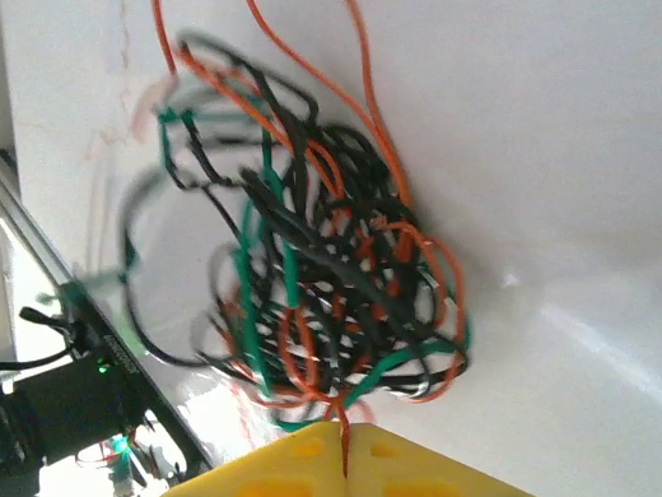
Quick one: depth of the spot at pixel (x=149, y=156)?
26.3 cm, roughly.
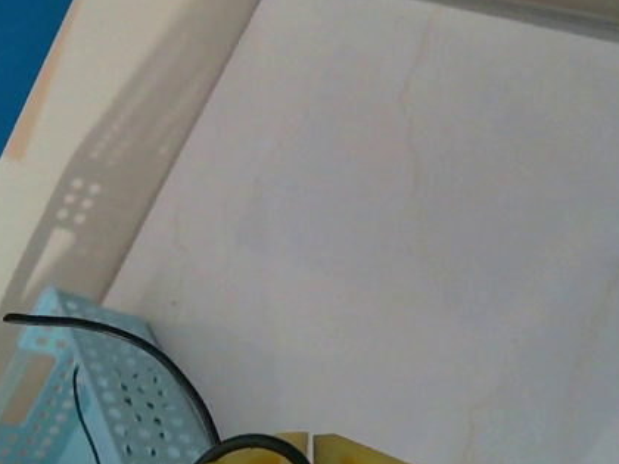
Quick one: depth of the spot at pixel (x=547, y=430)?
24.1 cm, roughly.
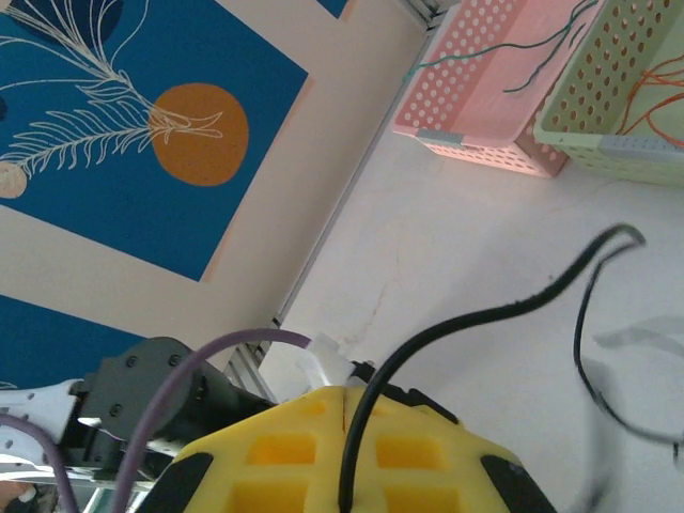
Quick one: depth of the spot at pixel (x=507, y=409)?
35.9 cm, roughly.
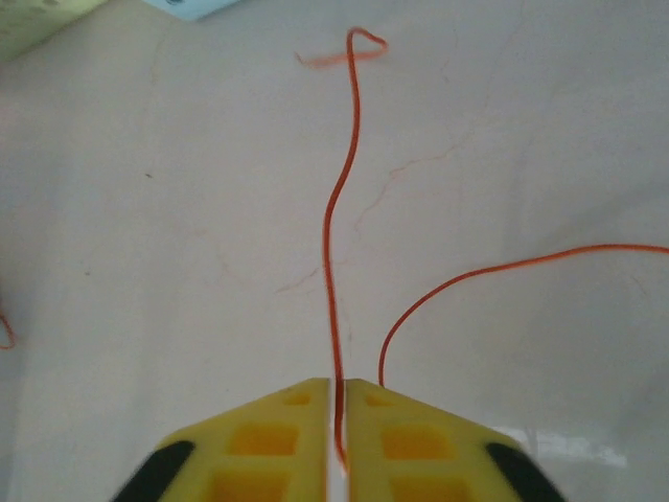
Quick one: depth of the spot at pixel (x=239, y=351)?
22.2 cm, roughly.
